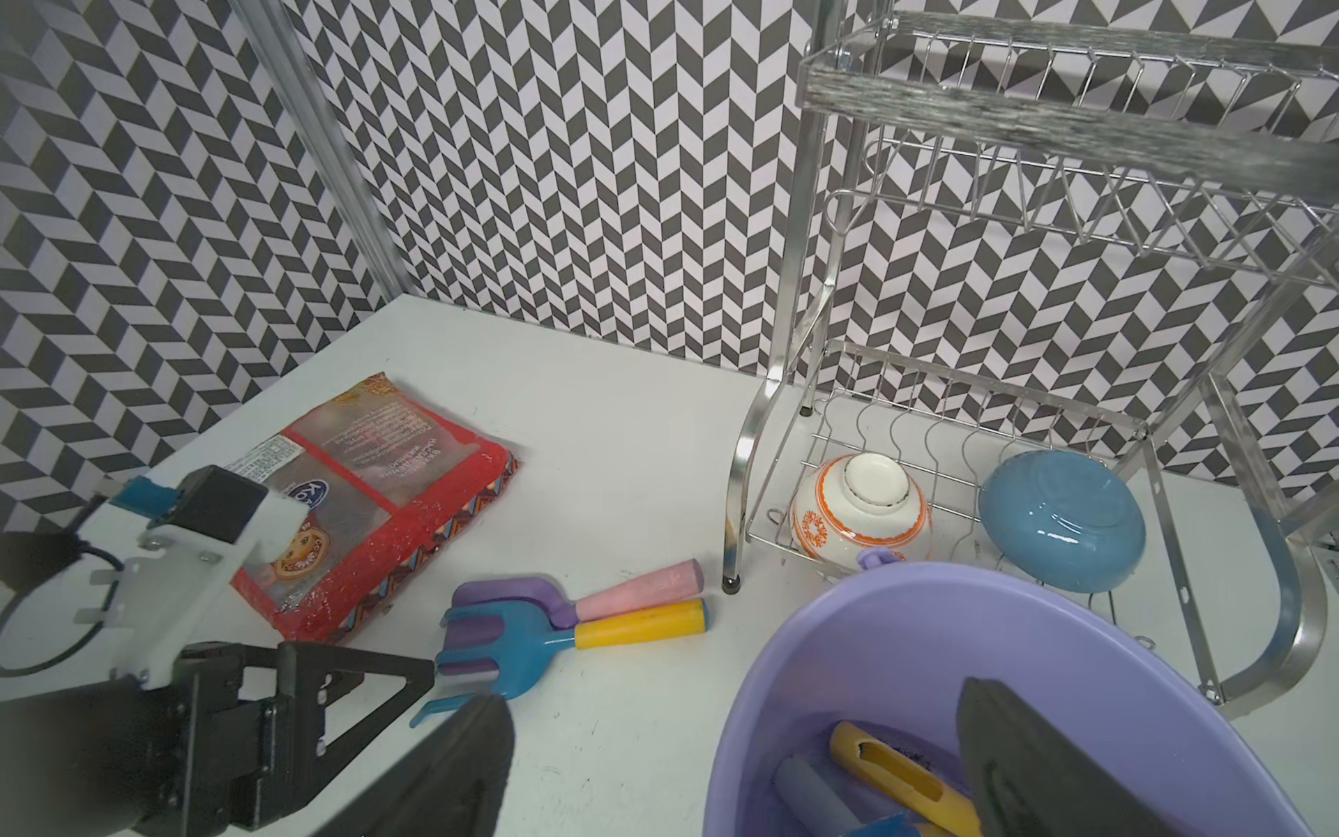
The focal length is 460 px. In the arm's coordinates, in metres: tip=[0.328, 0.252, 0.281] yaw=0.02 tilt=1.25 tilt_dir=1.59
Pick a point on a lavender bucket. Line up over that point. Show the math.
Lavender bucket: pixel (906, 630)
Where the gripper would land: (704, 800)
Error right in the picture ≈ 0.097 m
Error up in the picture ≈ 0.067 m
Picture right, in the arm's axes = (cos(yaw), sin(yaw)) = (cos(0.02), sin(0.02)) = (1.000, 0.020)
Picture up, in the arm's axes = (-sin(yaw), cos(yaw)) = (-0.020, 1.000)
Move = error right × picture right + error up × picture up = 0.097 × (1.000, 0.020) + 0.067 × (-0.020, 1.000) = (0.096, 0.069) m
Target = tip + move = (0.328, 0.252) + (0.096, 0.069) = (0.424, 0.321) m
Distance to move = √(0.096² + 0.069²) = 0.118 m
Lined up before moving (within 0.02 m)? 0.118 ≥ 0.02, so no
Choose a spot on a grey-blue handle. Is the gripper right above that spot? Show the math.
Grey-blue handle: pixel (803, 789)
Where the gripper would land: (704, 800)
Error right in the picture ≈ 0.061 m
Error up in the picture ≈ 0.028 m
Picture right, in the arm's axes = (cos(yaw), sin(yaw)) = (cos(0.02), sin(0.02)) = (1.000, 0.020)
Picture up, in the arm's axes = (-sin(yaw), cos(yaw)) = (-0.020, 1.000)
Move = error right × picture right + error up × picture up = 0.061 × (1.000, 0.020) + 0.028 × (-0.020, 1.000) = (0.060, 0.029) m
Target = tip + move = (0.328, 0.252) + (0.060, 0.029) = (0.388, 0.281) m
Distance to move = √(0.060² + 0.029²) = 0.067 m
Lined up (within 0.02 m)? 0.067 ≥ 0.02, so no
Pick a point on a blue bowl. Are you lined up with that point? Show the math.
Blue bowl: pixel (1061, 518)
Where the gripper would land: (704, 800)
Error right in the picture ≈ 0.260 m
Error up in the picture ≈ 0.175 m
Picture right, in the arm's axes = (cos(yaw), sin(yaw)) = (cos(0.02), sin(0.02)) = (1.000, 0.020)
Picture up, in the arm's axes = (-sin(yaw), cos(yaw)) = (-0.020, 1.000)
Move = error right × picture right + error up × picture up = 0.260 × (1.000, 0.020) + 0.175 × (-0.020, 1.000) = (0.257, 0.180) m
Target = tip + move = (0.328, 0.252) + (0.257, 0.180) = (0.585, 0.432) m
Distance to move = √(0.257² + 0.180²) = 0.314 m
Lined up (within 0.02 m)? 0.314 ≥ 0.02, so no
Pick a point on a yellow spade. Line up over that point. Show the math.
Yellow spade: pixel (890, 783)
Where the gripper would land: (704, 800)
Error right in the picture ≈ 0.111 m
Error up in the picture ≈ 0.030 m
Picture right, in the arm's axes = (cos(yaw), sin(yaw)) = (cos(0.02), sin(0.02)) = (1.000, 0.020)
Picture up, in the arm's axes = (-sin(yaw), cos(yaw)) = (-0.020, 1.000)
Move = error right × picture right + error up × picture up = 0.111 × (1.000, 0.020) + 0.030 × (-0.020, 1.000) = (0.110, 0.032) m
Target = tip + move = (0.328, 0.252) + (0.110, 0.032) = (0.438, 0.284) m
Distance to move = √(0.110² + 0.032²) = 0.115 m
Lined up before moving (within 0.02 m)? 0.115 ≥ 0.02, so no
